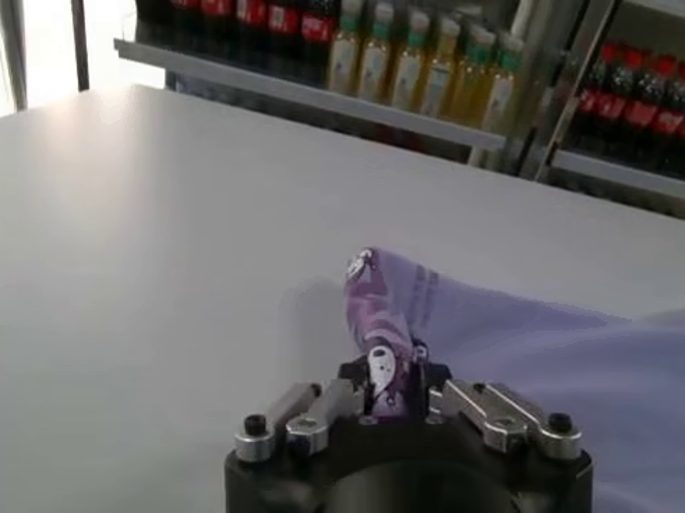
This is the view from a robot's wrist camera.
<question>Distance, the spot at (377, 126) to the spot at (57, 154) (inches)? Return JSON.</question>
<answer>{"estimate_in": 38.1}</answer>
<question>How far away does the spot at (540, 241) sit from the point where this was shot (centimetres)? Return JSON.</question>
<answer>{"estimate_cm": 41.8}</answer>
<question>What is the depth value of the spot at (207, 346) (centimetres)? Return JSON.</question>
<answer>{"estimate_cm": 23.2}</answer>
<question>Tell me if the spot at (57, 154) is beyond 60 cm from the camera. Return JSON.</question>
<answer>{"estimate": false}</answer>
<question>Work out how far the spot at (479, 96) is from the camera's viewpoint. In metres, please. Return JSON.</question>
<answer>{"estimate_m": 1.020}</answer>
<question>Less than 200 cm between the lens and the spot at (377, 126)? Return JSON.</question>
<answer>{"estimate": true}</answer>
